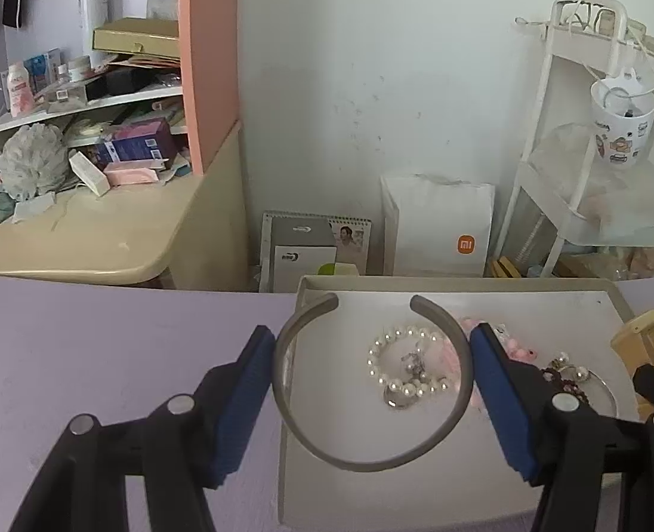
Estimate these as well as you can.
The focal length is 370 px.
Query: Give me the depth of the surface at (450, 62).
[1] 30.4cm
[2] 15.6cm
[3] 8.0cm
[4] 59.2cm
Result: 4
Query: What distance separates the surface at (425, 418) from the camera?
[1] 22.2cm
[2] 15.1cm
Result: 1
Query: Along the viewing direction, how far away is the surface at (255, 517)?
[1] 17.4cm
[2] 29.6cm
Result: 1
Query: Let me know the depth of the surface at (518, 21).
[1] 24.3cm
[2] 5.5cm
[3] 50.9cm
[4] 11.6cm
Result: 3
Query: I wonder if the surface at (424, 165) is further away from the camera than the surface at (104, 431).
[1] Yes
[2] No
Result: 1
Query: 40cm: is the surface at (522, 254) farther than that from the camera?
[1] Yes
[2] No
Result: 1
